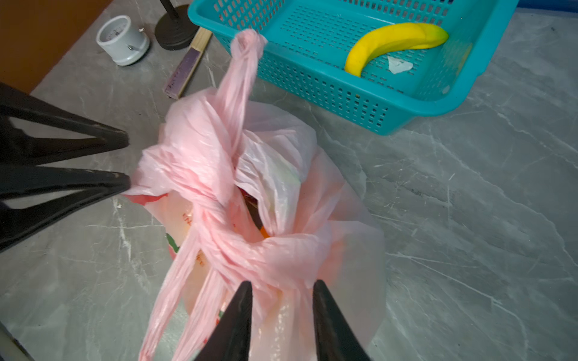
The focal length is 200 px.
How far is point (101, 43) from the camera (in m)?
0.398
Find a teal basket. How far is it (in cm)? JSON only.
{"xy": [312, 32], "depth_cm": 37.1}
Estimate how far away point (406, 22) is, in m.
0.331
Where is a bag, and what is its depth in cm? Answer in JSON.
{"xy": [233, 144], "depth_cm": 13.3}
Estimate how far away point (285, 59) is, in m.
0.221
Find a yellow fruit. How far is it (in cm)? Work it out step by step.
Position in the image: (408, 35)
Endpoints: (346, 61), (436, 25)
Apparent span = sqrt((436 - 346)**2 + (61 - 25)**2) = 97 px
Physical span ~ 13.8 cm
Distance from the camera = focal length * physical span / apparent span = 200 * 13.8 / 97 = 28.5 cm
